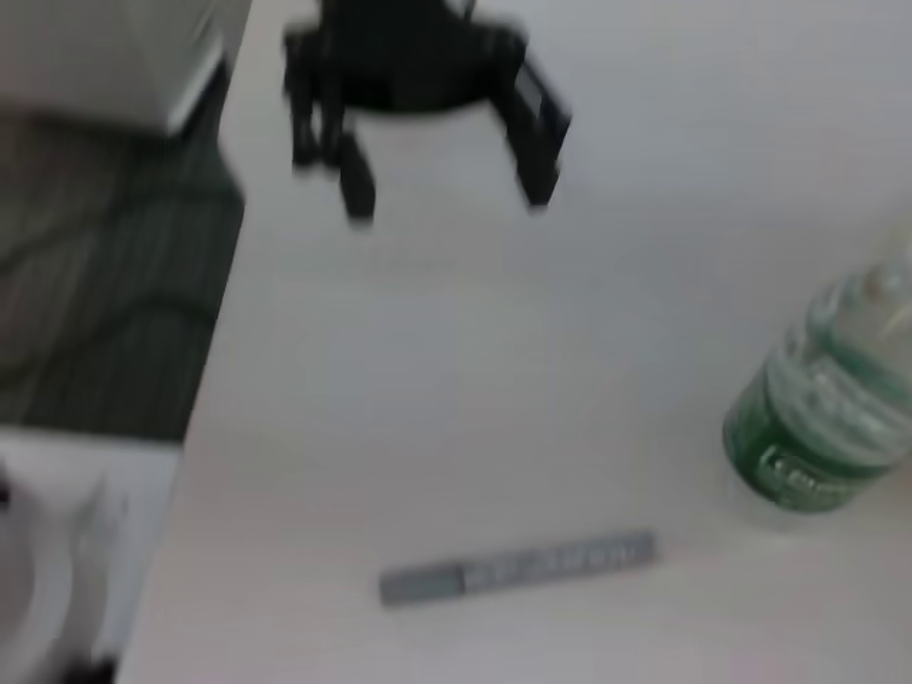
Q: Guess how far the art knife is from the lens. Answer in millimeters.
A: Approximately 352 mm
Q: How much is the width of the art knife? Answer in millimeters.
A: Approximately 14 mm
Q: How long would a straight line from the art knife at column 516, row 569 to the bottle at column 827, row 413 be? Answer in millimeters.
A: Approximately 136 mm
